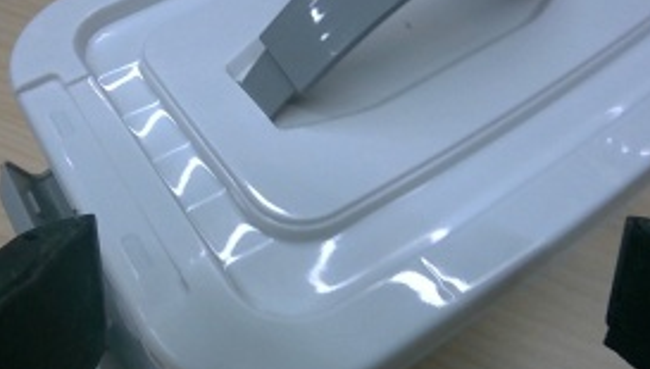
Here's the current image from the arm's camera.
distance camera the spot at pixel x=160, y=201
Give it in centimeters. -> The depth is 13.6 centimeters.
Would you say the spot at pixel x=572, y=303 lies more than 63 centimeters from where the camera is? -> No.
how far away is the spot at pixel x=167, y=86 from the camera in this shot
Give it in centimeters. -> About 15.9 centimeters from the camera.
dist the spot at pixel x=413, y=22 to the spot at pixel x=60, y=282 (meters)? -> The distance is about 0.136 meters.
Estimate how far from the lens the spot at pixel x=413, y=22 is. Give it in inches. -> It's roughly 6.7 inches from the lens.
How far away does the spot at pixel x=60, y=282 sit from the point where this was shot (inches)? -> I'd say 2.8 inches.
